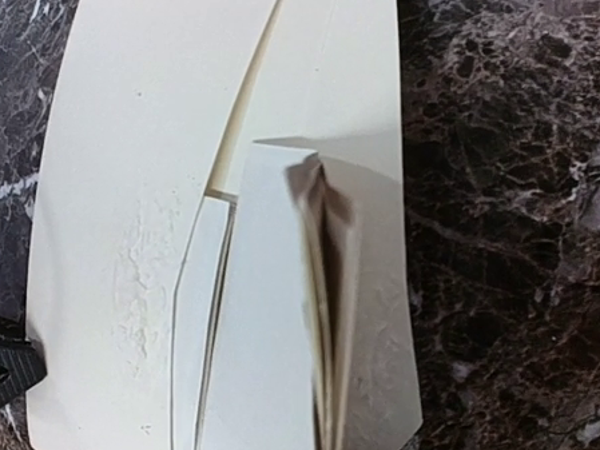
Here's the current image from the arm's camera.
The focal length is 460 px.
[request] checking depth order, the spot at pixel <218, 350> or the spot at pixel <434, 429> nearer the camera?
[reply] The spot at pixel <434, 429>
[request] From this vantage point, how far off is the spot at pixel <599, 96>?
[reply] About 86 mm
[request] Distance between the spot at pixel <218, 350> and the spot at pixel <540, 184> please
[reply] About 99 mm
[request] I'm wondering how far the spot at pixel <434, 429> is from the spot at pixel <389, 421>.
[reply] About 12 mm
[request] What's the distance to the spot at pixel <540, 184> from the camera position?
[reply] About 93 mm
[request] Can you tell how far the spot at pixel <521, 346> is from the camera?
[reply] About 94 mm
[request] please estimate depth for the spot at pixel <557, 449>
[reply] About 89 mm
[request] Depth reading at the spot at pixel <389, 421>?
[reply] About 107 mm
